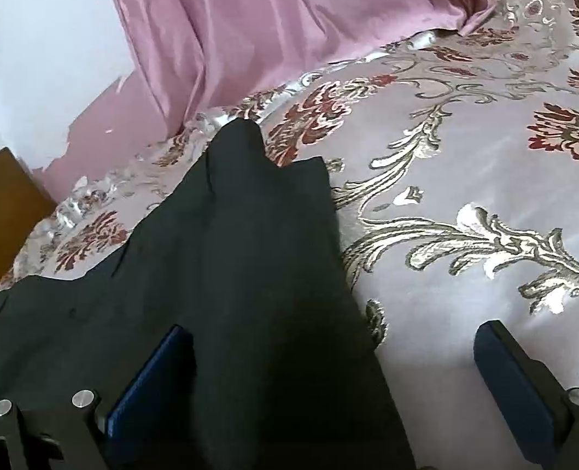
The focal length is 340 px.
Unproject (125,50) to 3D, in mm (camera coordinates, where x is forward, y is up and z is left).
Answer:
(1000, 666, 625)

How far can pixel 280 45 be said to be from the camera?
0.985m

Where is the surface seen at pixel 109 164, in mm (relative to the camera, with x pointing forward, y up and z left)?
(1273, 292, 779)

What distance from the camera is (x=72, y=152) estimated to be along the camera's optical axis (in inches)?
49.20

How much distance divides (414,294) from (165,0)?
1123mm

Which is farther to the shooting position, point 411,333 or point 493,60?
point 493,60

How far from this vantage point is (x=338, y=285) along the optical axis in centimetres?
12.8

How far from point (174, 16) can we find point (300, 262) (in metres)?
1.081

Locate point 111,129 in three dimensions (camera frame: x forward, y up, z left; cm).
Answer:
(118.3, 41.6, 73.0)

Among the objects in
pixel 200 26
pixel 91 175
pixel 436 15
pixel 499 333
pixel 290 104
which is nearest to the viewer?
pixel 499 333

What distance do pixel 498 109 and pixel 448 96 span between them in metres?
0.053

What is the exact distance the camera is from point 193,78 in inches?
40.07

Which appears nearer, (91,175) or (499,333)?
(499,333)

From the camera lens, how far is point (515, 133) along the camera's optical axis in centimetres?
16.0

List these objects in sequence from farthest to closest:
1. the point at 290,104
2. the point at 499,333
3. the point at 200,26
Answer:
1. the point at 200,26
2. the point at 290,104
3. the point at 499,333

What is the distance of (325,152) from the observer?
9.75 inches

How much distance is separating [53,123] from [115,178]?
625mm

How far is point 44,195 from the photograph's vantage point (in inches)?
51.57

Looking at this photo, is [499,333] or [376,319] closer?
[499,333]

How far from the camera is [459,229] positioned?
13.3 centimetres

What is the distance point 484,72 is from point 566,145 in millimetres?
264

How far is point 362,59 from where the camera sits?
720 millimetres

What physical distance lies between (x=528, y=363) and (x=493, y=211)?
0.262 feet
